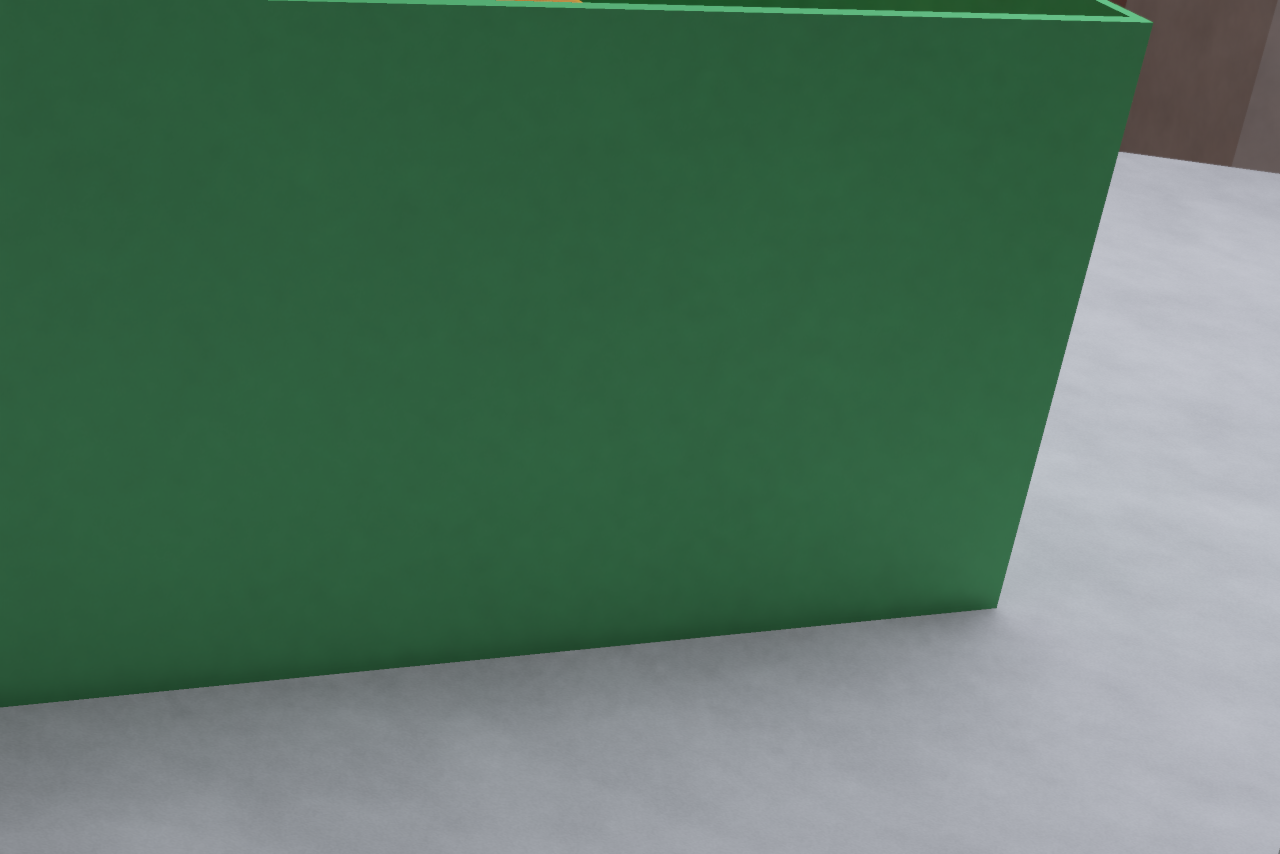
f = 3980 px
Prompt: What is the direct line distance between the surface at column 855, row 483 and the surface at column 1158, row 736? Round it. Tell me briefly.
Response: roughly 10 cm

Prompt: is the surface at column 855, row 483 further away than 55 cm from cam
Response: yes

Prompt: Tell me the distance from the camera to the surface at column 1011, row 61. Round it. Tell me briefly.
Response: I'd estimate 102 cm.

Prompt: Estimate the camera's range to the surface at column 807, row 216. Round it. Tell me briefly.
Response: Close to 100 cm.

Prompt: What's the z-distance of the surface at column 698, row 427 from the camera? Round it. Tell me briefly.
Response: Somewhere near 100 cm.

